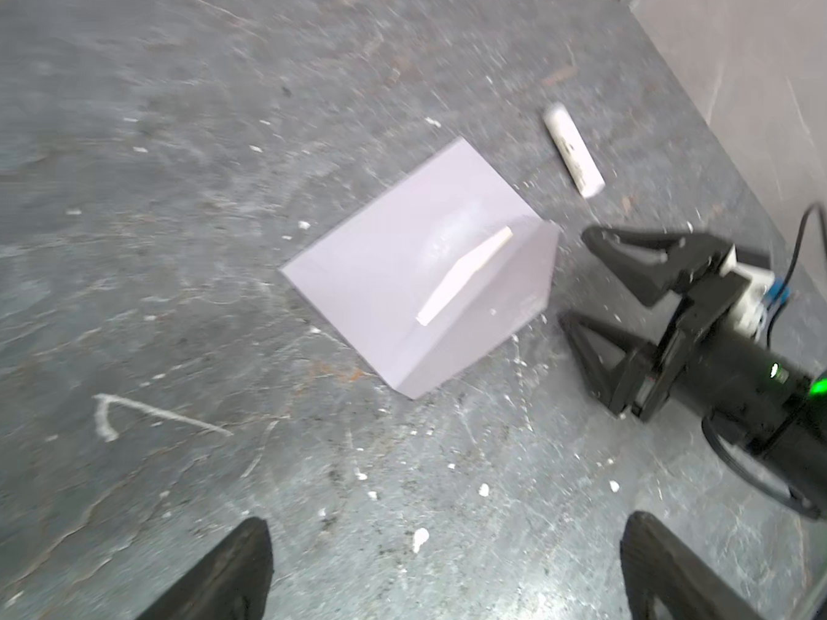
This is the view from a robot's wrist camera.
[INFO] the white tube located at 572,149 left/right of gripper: right
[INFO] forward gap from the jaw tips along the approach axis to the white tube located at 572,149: 16in
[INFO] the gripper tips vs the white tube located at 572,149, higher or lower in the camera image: lower
